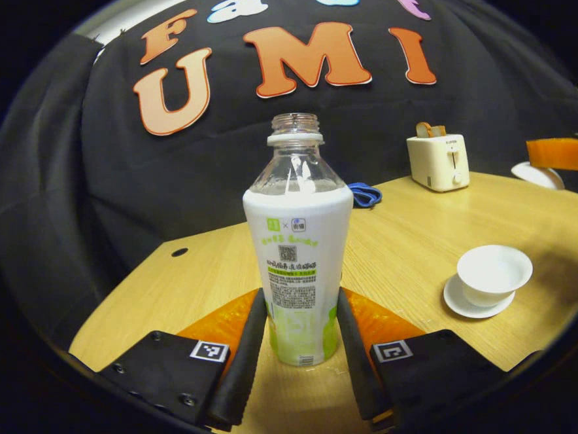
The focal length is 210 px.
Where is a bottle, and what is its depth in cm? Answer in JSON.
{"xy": [297, 199], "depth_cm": 9.0}
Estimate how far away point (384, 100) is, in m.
0.545
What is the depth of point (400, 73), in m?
0.509
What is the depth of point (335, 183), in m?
0.101
